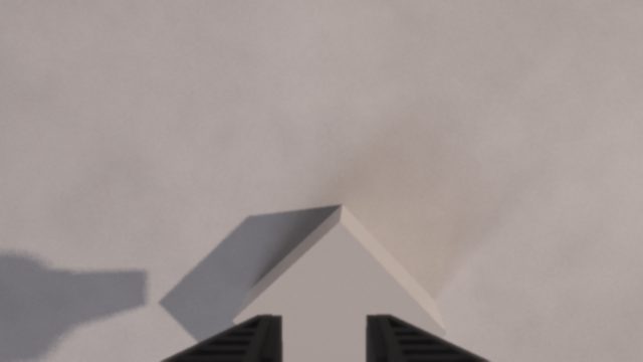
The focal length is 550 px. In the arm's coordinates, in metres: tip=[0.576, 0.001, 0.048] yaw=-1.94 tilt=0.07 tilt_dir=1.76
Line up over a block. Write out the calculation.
Block: at (338, 294)
Spot straight below the gripper: (332, 282)
Error right in the picture ≈ 0.002 m
Error up in the picture ≈ -0.005 m
Picture right, in the arm's axes = (cos(yaw), sin(yaw)) = (cos(-1.94), sin(-1.94)) = (-0.361, -0.933)
Picture up, in the arm's axes = (-sin(yaw), cos(yaw)) = (0.933, -0.361)
Move = error right × picture right + error up × picture up = 0.002 × (-0.361, -0.933) + (-0.005) × (0.933, -0.361) = (-0.005, 0.000) m
Target = tip + move = (0.576, 0.001) + (-0.005, 0.000) = (0.571, 0.001) m
Distance to move = √((-0.005)² + 0.000²) = 0.005 m
Lined up already (within 0.02 m)? 0.005 < 0.02, so yes
